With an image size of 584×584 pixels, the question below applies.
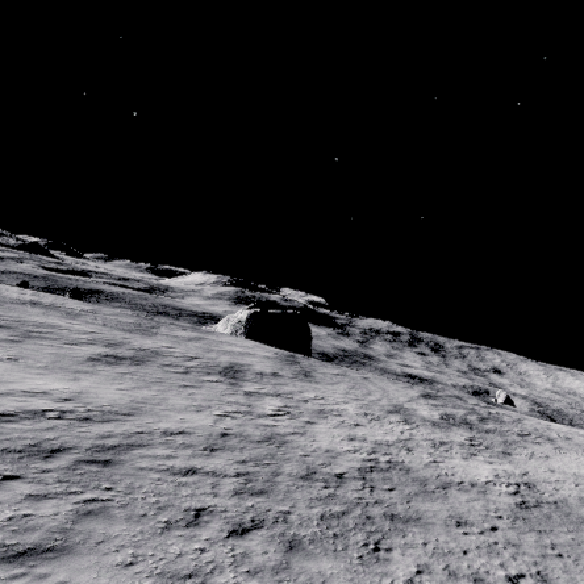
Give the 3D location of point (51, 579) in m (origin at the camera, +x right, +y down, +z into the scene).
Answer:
(-3.64, 4.37, 6.22)

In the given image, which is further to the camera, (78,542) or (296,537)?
(296,537)

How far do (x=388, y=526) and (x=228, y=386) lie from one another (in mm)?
14714

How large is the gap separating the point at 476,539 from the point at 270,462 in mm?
6115

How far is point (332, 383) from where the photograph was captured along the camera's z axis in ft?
110

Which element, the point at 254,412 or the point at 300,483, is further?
the point at 254,412

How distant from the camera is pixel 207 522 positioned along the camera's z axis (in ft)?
29.1

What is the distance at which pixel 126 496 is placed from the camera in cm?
918

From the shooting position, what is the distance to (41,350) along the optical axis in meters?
21.9

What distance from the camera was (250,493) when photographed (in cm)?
1079

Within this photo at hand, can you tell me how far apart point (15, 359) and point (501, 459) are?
23638mm

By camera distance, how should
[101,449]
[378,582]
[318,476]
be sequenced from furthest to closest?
[318,476] > [101,449] > [378,582]

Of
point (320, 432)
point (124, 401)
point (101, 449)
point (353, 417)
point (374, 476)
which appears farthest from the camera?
point (353, 417)

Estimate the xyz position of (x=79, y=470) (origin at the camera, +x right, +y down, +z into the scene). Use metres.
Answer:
(-5.09, 4.30, 9.88)

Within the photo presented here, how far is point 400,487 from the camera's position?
45.8 ft

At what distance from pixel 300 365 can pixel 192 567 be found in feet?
107

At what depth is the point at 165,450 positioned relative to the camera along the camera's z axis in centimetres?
1234

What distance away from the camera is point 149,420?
14.8 metres

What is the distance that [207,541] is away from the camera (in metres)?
8.21

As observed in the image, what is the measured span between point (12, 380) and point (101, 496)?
370 inches

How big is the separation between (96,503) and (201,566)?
279cm

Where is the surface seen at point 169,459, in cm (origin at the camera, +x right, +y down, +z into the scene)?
(-349, 479, 1175)
